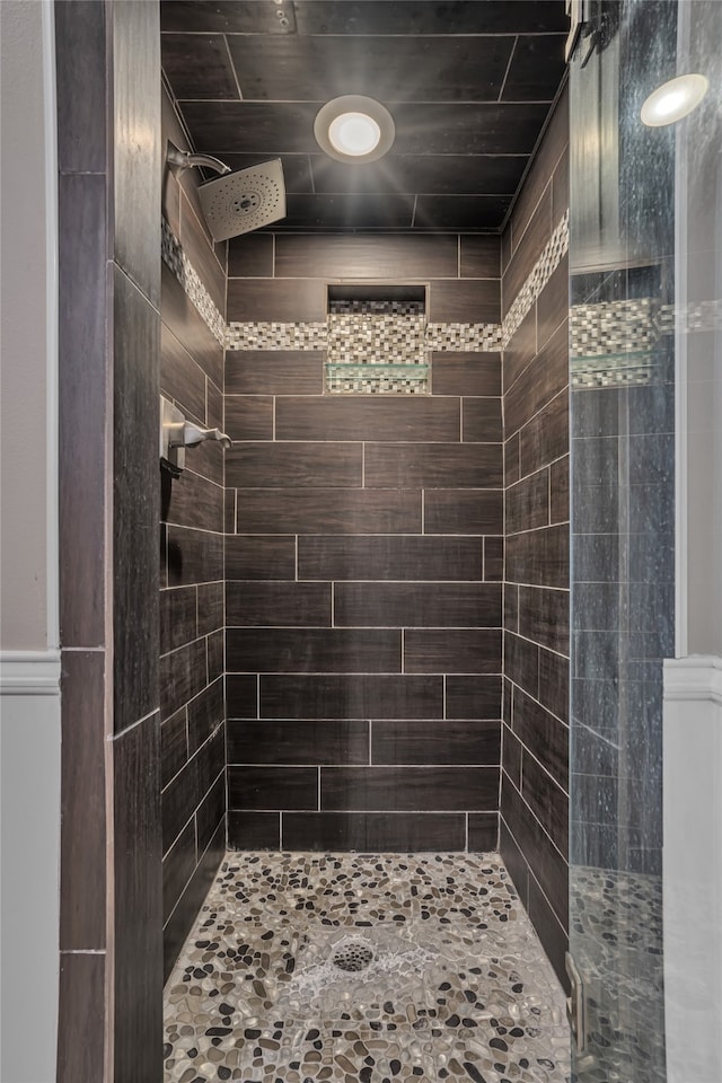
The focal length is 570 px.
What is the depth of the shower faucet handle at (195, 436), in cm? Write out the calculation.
Edges: (172, 401), (172, 476)
Real span ≈ 20.3 cm
Apparent span = 476 - 401 = 75 px
Distance from the camera = focal length × real span / apparent span = 570 × 20.3 / 75 = 154.3 cm
